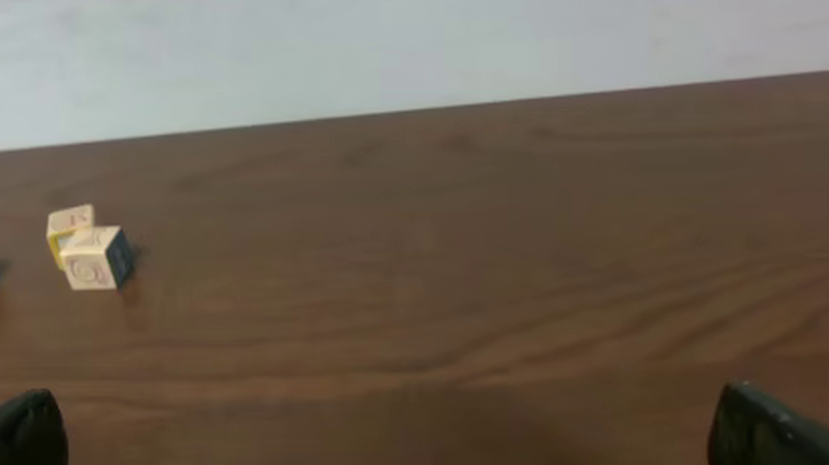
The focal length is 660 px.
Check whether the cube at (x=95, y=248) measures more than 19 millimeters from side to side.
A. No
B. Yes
B. Yes
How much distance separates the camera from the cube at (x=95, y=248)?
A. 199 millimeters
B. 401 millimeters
B. 401 millimeters
